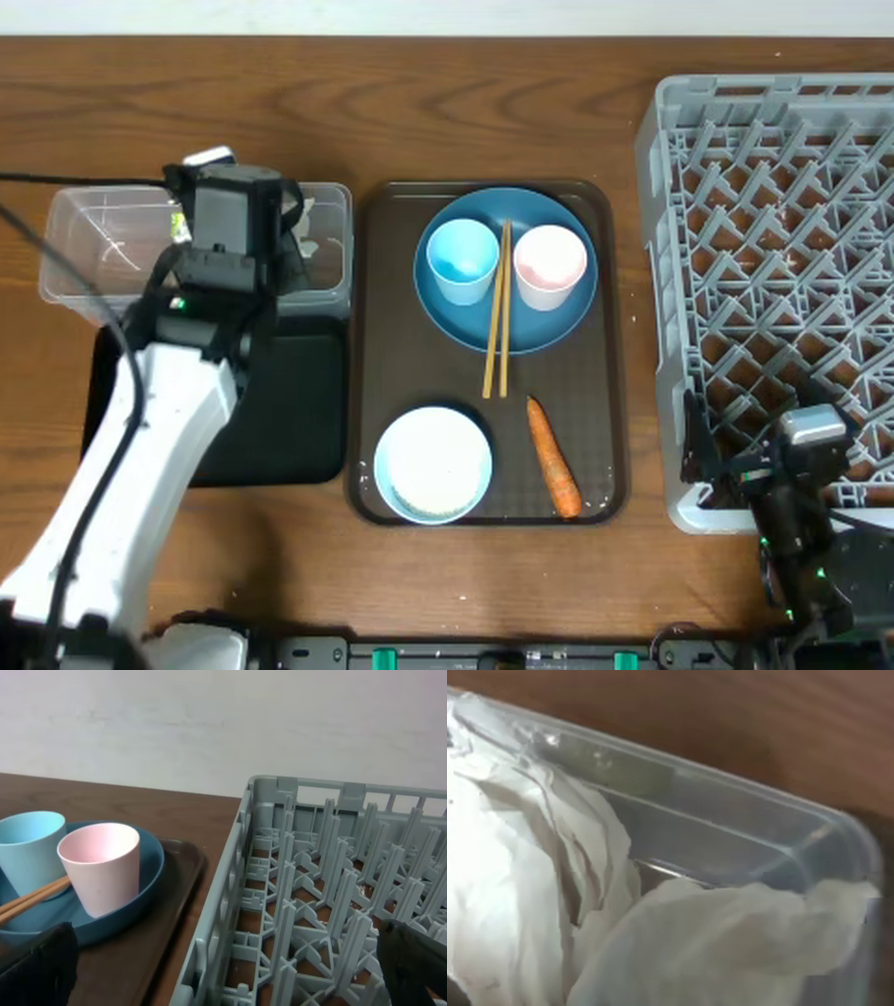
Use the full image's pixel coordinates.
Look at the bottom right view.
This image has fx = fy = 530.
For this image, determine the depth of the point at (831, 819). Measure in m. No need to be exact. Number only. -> 0.21
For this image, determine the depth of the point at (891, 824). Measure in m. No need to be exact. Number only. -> 0.33
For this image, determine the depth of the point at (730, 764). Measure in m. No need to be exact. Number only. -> 0.33
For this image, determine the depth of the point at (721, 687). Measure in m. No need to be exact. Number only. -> 0.34
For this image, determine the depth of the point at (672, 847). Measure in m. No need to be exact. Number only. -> 0.26
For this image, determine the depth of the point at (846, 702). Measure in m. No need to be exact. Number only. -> 0.36
